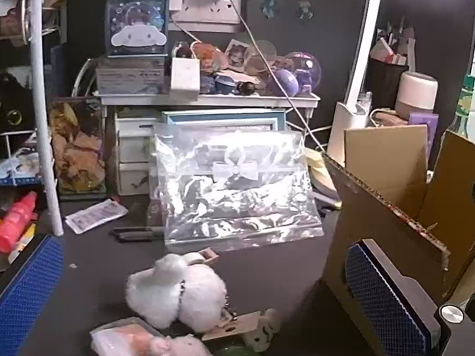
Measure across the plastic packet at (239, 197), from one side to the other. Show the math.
True span ≈ 16.2 cm
Opposite edges: (234, 129), (243, 247)
Span in the image = sqrt((243 - 234)^2 + (247 - 129)^2) = 118 px
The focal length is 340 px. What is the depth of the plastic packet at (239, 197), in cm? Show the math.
Distance = focal length * true span / span in the image = 340 * 16.2 / 118 = 46.7 cm
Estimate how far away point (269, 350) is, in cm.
26.5
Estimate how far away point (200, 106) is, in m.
0.496
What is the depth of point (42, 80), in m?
0.328
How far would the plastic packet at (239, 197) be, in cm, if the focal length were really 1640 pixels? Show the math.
Distance = focal length * true span / span in the image = 1640 * 16.2 / 118 = 225.2 cm
